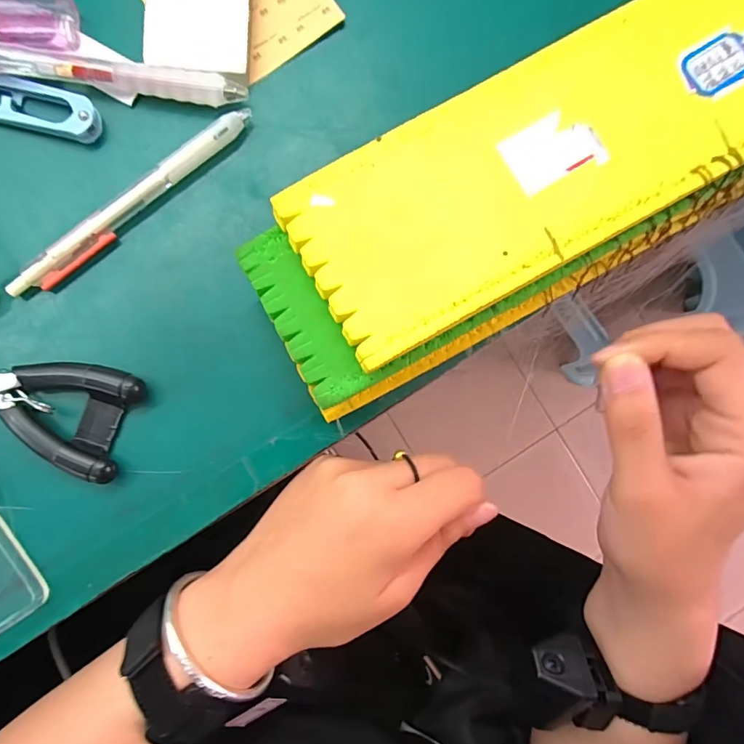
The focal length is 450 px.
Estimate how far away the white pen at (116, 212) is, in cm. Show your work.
Edges: (14, 297), (247, 110)
True size across the line of sight ≈ 14.5 cm
Apparent size = √((247 − 14)² + (297 − 110)²) = 299 px
Distance from the camera = focal length × true size ÷ apparent size = 450 × 14.5 ÷ 299 = 21.8 cm
